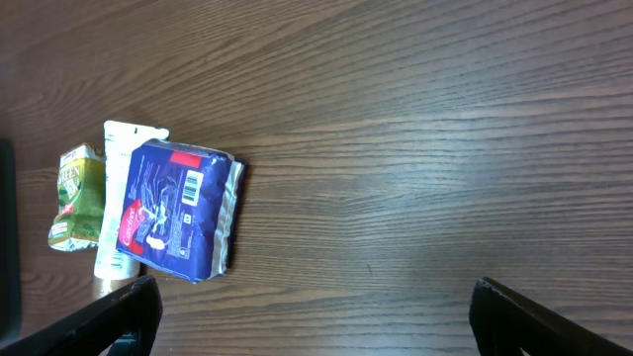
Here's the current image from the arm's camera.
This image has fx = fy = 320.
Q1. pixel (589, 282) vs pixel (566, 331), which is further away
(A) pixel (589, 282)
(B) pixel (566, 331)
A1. (A)

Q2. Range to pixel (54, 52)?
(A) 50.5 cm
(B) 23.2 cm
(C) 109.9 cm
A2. (A)

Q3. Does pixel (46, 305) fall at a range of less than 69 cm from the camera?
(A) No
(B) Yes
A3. (B)

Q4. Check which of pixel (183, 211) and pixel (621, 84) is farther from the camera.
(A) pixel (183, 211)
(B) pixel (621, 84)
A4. (A)

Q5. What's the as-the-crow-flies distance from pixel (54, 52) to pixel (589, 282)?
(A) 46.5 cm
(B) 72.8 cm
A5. (B)

